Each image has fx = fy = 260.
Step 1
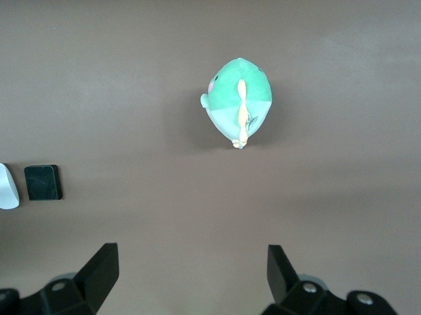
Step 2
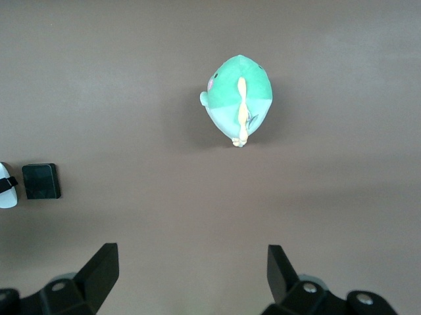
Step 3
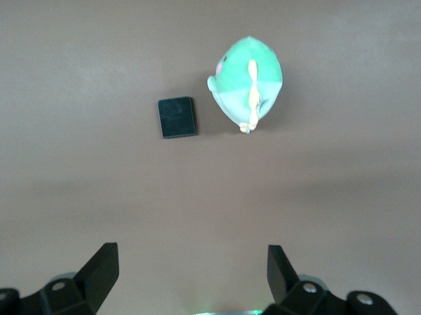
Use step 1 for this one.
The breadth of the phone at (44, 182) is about 7.9 cm.
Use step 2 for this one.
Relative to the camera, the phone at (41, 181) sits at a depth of 58.5 cm.
